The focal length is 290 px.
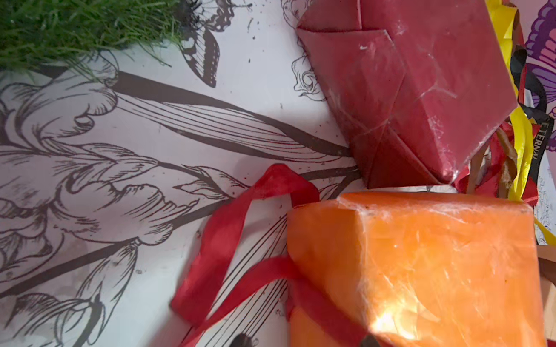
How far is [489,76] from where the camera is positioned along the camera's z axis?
205 millimetres

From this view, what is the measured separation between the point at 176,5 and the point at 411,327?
0.190m

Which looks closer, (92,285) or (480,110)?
(92,285)

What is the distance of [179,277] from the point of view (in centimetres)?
15.3

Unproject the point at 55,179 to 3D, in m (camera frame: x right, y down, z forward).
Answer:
(-0.096, 0.003, 0.136)

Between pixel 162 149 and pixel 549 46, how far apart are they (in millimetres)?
663

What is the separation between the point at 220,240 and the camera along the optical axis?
16.3 cm

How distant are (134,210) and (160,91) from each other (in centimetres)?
6.1

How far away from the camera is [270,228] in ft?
0.600

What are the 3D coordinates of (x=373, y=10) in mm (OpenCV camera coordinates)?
(55, -86, 163)

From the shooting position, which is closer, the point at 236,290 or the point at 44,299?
the point at 44,299

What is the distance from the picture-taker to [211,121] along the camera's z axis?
0.578 feet

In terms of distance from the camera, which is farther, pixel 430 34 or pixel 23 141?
pixel 430 34

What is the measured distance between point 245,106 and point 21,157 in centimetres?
10.9

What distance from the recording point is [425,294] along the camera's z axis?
0.388ft

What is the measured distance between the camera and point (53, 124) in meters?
0.140

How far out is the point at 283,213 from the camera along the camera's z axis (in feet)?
0.623

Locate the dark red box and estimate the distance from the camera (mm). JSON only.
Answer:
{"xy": [404, 57], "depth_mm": 162}
